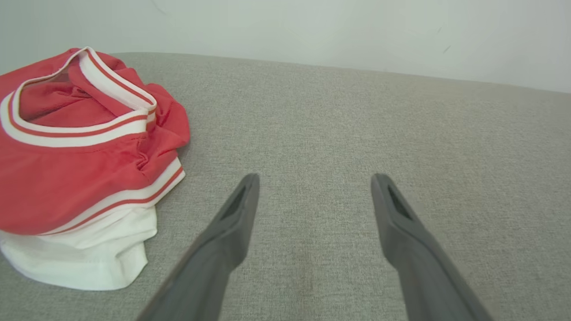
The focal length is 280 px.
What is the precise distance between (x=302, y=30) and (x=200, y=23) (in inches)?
7.31

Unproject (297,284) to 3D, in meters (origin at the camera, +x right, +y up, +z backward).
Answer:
(0.008, -0.079, -0.182)

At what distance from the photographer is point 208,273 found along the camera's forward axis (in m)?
0.07

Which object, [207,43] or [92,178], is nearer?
[92,178]

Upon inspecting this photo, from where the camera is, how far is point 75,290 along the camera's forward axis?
0.583ft

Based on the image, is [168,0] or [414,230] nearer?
[414,230]

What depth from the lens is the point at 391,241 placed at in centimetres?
8.0

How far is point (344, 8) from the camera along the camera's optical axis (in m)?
0.50

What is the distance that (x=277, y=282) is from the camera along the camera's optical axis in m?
0.18

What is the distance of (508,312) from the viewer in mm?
175

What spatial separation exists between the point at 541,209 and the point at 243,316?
0.26 metres

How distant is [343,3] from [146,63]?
0.34 m

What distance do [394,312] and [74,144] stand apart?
0.797ft

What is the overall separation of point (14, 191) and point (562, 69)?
89.9cm

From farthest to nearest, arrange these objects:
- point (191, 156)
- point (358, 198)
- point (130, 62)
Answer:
point (130, 62)
point (191, 156)
point (358, 198)

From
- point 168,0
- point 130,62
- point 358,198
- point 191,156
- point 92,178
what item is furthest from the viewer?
point 168,0

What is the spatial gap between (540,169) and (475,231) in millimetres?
130

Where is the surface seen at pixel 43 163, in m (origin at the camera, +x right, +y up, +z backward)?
(-0.161, -0.002, -0.198)

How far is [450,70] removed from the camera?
0.57 meters

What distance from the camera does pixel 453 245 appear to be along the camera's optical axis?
0.20 metres

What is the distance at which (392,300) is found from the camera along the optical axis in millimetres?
178

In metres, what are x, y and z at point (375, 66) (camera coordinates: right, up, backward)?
(0.186, 0.195, -0.571)
